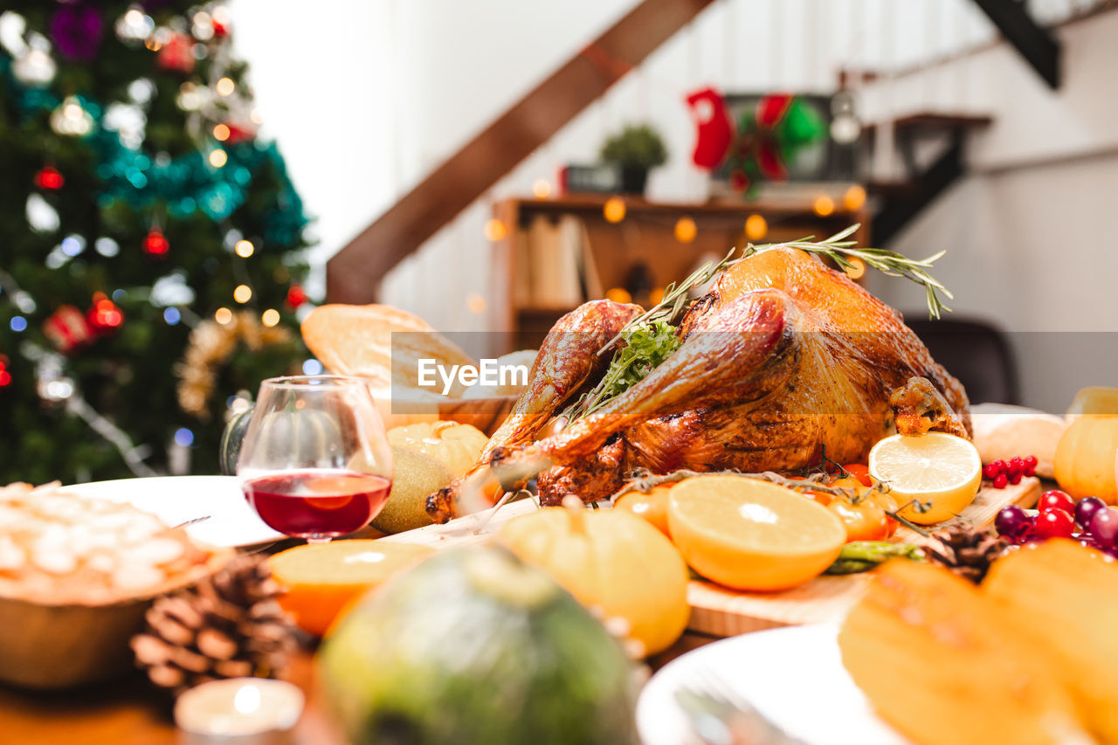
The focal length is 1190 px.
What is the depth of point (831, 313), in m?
0.819
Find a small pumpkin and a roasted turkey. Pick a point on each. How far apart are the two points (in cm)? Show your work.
Small pumpkin: pixel (610, 566), depth ≈ 51.7 cm
Roasted turkey: pixel (727, 386), depth ≈ 70.6 cm
Offset across the image ≈ 10.9 cm
Depth offset = 70.6 − 51.7 = 18.9 cm
Total distance = √(offset across the image² + depth offset²) = √(10.9² + 18.9²) = 21.8 cm
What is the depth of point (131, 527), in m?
0.512
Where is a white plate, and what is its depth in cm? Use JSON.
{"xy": [189, 506], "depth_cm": 70.6}
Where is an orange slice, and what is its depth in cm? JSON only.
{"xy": [753, 532], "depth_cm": 57.8}
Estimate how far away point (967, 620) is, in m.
0.443
